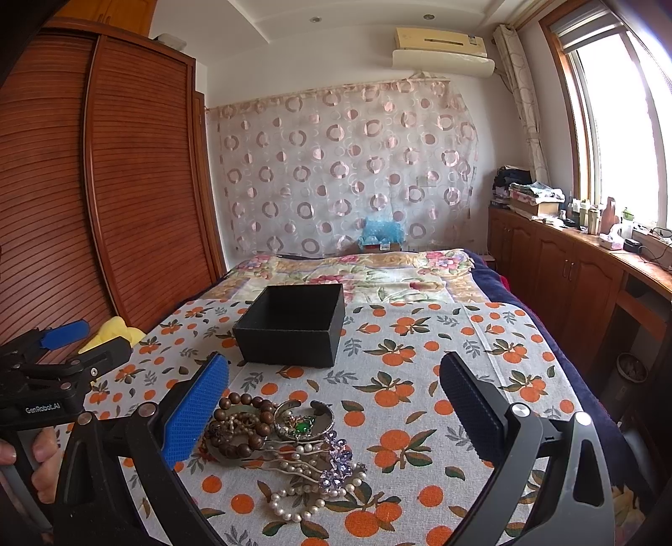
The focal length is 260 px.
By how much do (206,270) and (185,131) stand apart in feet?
2.705

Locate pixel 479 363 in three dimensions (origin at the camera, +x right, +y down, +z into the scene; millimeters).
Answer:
(180, 101, 276)

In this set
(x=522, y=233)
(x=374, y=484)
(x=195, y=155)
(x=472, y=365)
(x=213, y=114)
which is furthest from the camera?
(x=213, y=114)

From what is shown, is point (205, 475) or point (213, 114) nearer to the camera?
point (205, 475)

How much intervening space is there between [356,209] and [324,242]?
1.333 ft

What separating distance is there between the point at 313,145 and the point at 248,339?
2039 millimetres

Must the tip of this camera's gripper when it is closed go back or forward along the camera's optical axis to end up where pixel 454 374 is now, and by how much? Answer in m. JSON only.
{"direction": "back", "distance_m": 0.041}

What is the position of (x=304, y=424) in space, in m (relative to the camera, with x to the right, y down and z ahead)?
(-0.030, 0.140, 0.227)

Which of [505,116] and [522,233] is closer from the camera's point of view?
[522,233]

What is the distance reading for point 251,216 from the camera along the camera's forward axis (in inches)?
88.39

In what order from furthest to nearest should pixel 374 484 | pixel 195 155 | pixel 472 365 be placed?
pixel 195 155
pixel 472 365
pixel 374 484

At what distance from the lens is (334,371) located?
0.305 m

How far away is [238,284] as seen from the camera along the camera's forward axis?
126.5 centimetres

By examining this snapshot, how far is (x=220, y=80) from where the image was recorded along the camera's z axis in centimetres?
175.3

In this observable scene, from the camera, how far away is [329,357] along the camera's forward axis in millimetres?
303

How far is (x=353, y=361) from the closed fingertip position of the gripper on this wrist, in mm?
200

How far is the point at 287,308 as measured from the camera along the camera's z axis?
1.364 ft

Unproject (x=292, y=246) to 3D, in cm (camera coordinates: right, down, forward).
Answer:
(-38.7, -33.4, 231.8)

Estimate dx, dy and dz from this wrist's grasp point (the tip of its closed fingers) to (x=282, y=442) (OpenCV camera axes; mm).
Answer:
(-49, 108, 71)

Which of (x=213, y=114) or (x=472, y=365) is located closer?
(x=472, y=365)

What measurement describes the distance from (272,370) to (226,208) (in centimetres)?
229.6

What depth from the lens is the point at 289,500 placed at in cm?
15.6

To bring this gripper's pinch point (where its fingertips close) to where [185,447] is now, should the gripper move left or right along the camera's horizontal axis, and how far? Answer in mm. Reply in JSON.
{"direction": "left", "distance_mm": 49}

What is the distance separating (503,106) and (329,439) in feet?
8.645

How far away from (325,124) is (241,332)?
6.820 feet

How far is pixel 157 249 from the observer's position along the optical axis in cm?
96.9

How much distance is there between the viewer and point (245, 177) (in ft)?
6.912
